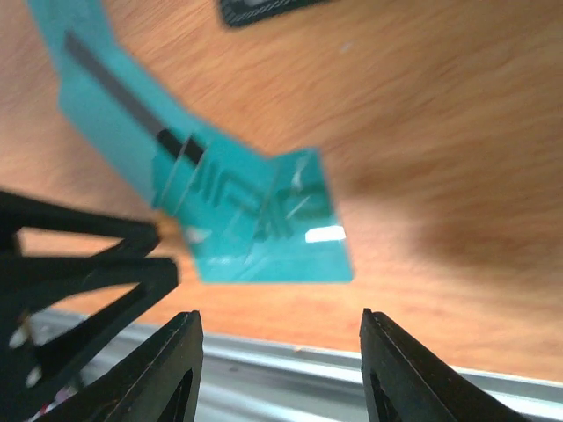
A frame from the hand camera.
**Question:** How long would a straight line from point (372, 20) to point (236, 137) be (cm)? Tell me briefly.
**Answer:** Looks like 6.4cm.

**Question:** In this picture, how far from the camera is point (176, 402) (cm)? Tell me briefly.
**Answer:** Approximately 8.1cm.

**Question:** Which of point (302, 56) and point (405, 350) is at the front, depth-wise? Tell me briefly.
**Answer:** Point (405, 350), by the look of it.

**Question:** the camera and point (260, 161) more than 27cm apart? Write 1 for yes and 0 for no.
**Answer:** 0

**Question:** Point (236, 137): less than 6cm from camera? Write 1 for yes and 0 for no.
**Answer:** 0

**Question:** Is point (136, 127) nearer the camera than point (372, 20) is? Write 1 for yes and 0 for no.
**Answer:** 0

